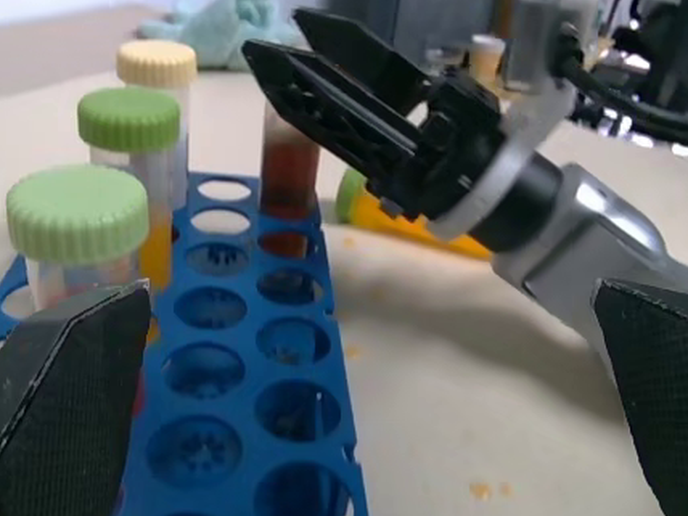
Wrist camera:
[request] In this picture, how far from the camera is the spot at (436,452)?
[reply] 10.0 inches
[request] In this picture, how far from the camera is the spot at (328,430)?
[reply] 8.1 inches
[request] In this picture, how far from the camera is the spot at (103,494)?
[reply] 3.1 inches
[request] In this picture, how far from the camera is the spot at (184,245)?
[reply] 10.9 inches
[request] In this picture, how far from the camera is the spot at (529,87)?
[reply] 9.9 inches
